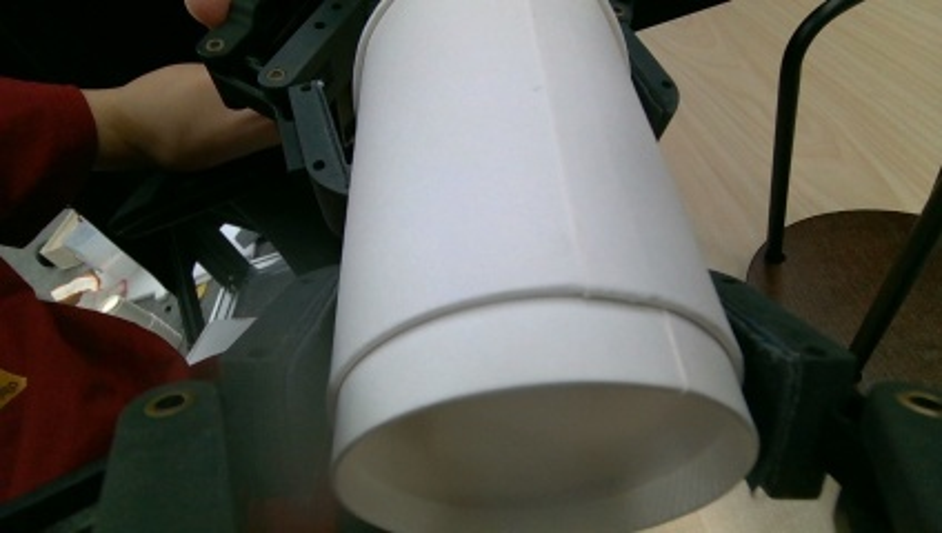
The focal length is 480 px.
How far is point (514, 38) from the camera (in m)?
0.08
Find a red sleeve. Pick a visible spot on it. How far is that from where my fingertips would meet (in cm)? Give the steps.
Where the fingertips would meet: pixel (508, 293), depth ≈ 11.2 cm
Red sleeve: pixel (47, 123), depth ≈ 36.1 cm
Forward = object depth − fingertip depth = 36.1 − 11.2 = 24.9 cm
Right of the fingertips ≈ -32.7 cm
Down from the fingertips ≈ -11.4 cm
Total distance = √(forward² + right² + down²) = √(24.9² + (-32.7)² + (-11.4)²) = 42.7 cm
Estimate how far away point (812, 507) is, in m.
0.17
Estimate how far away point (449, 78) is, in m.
0.08
